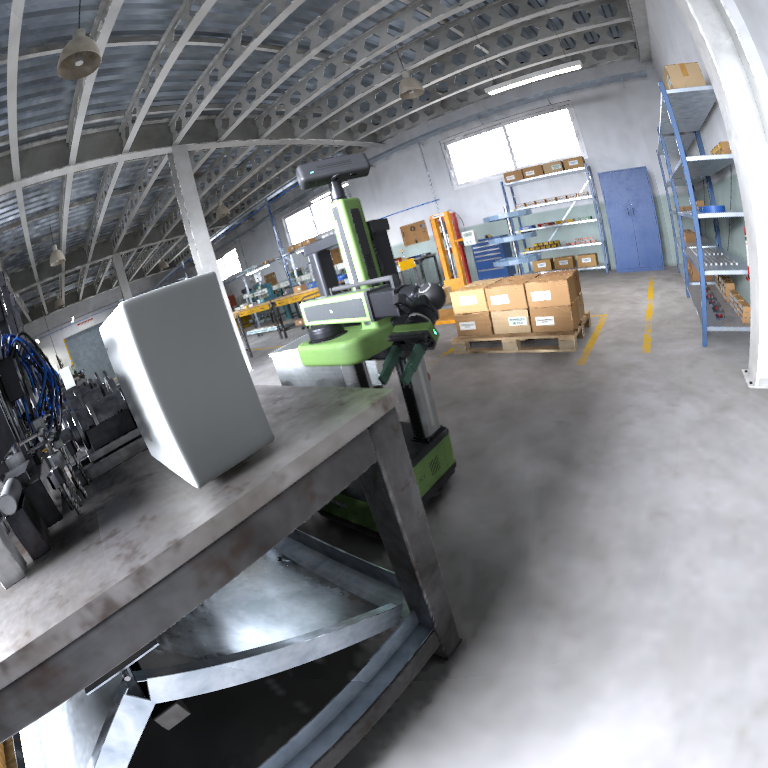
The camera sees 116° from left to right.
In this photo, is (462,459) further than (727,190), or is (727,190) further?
(727,190)

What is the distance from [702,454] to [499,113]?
7394 millimetres

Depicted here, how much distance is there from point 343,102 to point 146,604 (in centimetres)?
690.9

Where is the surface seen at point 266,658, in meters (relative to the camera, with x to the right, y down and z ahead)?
(-0.218, 0.509, 0.551)

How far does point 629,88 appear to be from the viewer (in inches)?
164.68

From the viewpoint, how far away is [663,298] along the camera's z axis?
3551 mm

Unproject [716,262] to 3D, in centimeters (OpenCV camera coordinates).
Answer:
(259.8, -94.9, 204.7)

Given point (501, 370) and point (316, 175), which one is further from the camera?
point (501, 370)

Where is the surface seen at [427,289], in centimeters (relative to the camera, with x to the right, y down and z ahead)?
(10.8, -23.4, 91.6)

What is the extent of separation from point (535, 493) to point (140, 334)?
1.525m

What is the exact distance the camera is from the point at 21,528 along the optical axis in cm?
36.1

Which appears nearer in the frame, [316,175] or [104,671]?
[104,671]

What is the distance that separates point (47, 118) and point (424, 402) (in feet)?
18.571

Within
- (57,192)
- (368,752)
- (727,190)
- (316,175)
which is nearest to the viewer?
(368,752)

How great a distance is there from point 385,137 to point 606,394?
8.108 m

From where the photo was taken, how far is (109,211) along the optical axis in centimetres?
671.3

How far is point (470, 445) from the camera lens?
200.2 centimetres

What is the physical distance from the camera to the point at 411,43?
12.959 ft

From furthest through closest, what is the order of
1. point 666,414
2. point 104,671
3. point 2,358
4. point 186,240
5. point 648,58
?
point 186,240
point 648,58
point 666,414
point 2,358
point 104,671

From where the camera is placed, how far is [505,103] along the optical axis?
18.239 feet

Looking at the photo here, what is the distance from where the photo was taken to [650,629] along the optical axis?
724mm

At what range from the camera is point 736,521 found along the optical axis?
0.878 meters

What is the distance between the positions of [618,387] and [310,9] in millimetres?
5070
